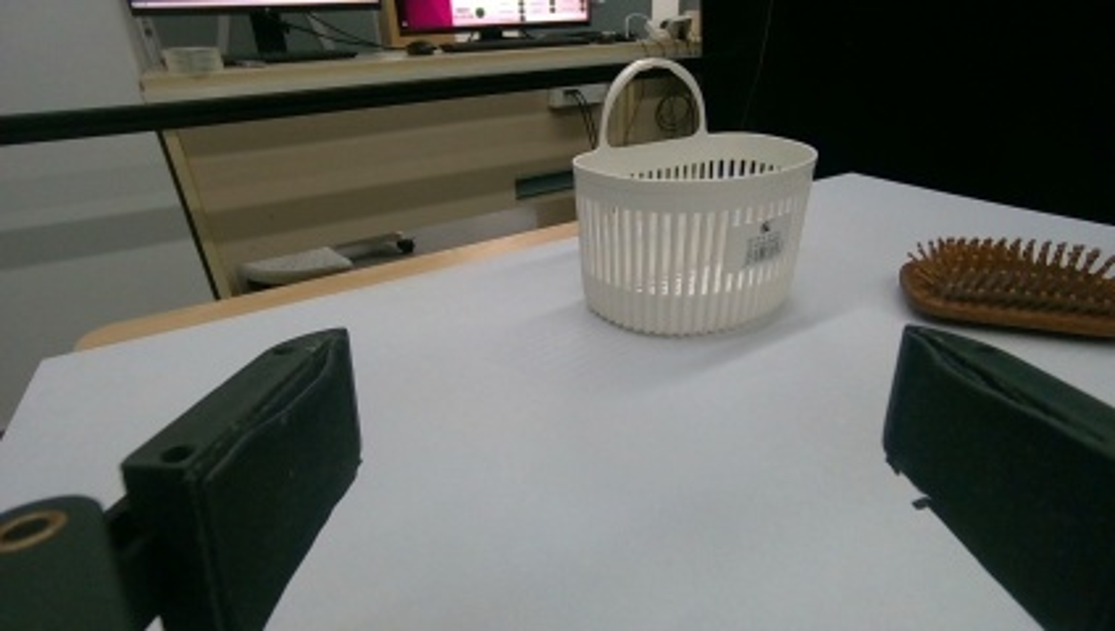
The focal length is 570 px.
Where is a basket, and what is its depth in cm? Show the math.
Location: (698, 230)
Edges: (575, 181), (803, 224)
Apparent span = sqrt((803 - 575)^2 + (224 - 181)^2) = 232 px
True span ≈ 14.3 cm
Depth = focal length * true span / apparent span = 570 * 14.3 / 232 = 35.1 cm
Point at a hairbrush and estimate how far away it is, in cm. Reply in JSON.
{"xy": [1013, 280], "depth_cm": 36.1}
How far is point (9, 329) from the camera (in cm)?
116.8
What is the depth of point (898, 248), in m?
0.477
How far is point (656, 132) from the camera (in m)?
1.800
